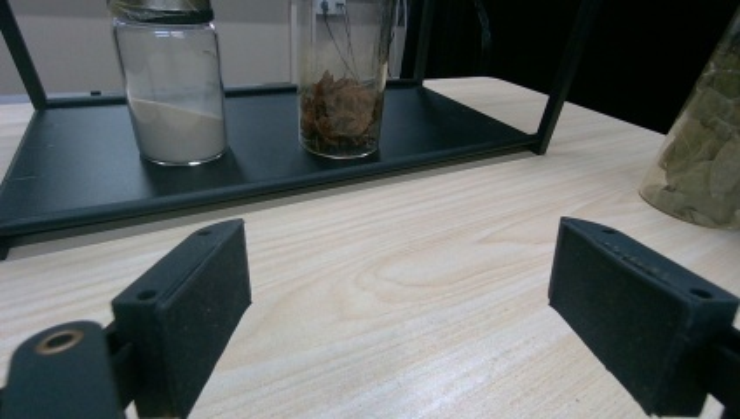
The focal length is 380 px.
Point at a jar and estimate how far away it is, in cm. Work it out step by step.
Location: (164, 37)
Edge pixels: (126, 87), (219, 71)
Size in pixels = sqrt((219 - 126)**2 + (87 - 71)**2) = 94 px
Real size ~ 5.4 cm
Depth = focal length * real size / size in pixels = 380 * 5.4 / 94 = 21.8 cm
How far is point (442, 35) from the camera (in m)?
1.360
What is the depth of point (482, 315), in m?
0.175
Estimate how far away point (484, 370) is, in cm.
14.9
